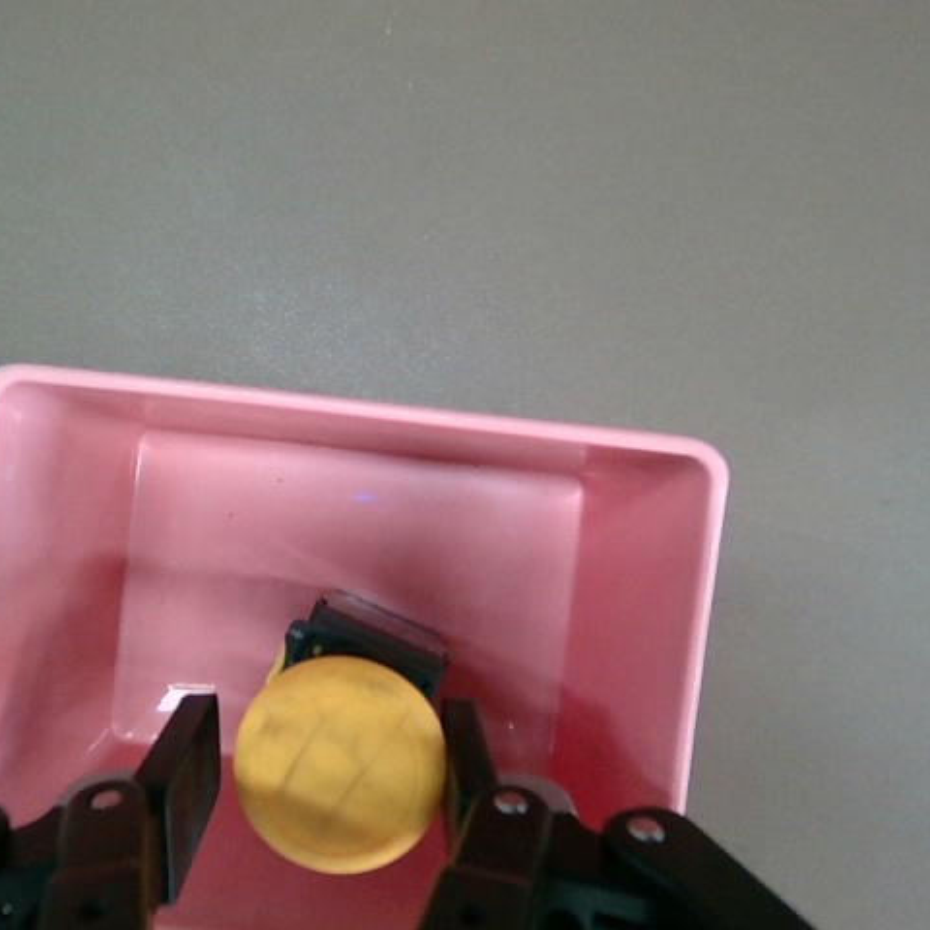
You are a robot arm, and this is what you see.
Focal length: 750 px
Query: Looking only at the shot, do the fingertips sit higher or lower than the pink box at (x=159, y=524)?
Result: lower
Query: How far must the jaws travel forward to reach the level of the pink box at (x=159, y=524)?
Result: 5.1 centimetres
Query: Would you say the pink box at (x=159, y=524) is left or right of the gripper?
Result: left
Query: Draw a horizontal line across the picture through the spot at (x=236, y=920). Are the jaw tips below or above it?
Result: above
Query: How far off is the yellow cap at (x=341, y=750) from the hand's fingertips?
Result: 3.6 centimetres
